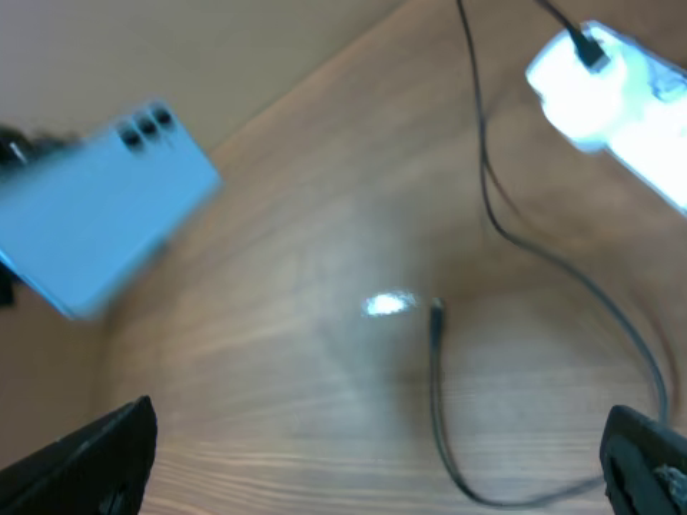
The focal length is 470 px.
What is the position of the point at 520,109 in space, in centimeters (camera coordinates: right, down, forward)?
(16.0, -13.4, 40.8)

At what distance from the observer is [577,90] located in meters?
0.307

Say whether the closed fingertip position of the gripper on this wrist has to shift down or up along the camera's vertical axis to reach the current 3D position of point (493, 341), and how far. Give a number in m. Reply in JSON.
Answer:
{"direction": "down", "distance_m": 0.033}

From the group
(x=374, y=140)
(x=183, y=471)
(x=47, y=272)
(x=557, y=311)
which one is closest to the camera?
(x=47, y=272)

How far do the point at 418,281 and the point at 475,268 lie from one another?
0.203 feet

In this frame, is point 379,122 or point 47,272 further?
point 379,122

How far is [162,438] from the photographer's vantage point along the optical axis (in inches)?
27.72

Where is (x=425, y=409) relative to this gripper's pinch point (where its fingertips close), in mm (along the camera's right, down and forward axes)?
(64, 96, 299)

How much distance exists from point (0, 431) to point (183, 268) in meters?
0.424

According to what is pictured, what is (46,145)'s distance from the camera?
0.993 feet

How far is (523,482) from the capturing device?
320 millimetres

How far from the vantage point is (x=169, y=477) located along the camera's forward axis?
65.7 centimetres

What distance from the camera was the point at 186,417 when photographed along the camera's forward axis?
26.43 inches

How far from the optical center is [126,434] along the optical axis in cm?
8.8

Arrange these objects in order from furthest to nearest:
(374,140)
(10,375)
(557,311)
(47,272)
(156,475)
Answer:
(10,375)
(156,475)
(374,140)
(557,311)
(47,272)

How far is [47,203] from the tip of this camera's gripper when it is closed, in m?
0.250

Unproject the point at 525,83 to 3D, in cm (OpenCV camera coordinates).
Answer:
(16.7, -15.9, 41.2)

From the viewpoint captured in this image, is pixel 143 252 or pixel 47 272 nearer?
pixel 47 272

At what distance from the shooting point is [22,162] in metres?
0.290

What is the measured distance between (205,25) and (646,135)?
0.551m

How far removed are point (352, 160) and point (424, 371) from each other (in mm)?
274

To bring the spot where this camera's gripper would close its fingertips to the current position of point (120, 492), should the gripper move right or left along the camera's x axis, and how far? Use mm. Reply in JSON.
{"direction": "left", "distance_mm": 47}

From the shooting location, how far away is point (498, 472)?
33.4 cm

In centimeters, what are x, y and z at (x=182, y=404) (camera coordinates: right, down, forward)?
(-23.1, 21.2, 68.8)

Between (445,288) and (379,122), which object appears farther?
(379,122)

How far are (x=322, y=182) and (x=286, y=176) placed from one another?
8.6 centimetres

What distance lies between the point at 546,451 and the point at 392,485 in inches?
5.62
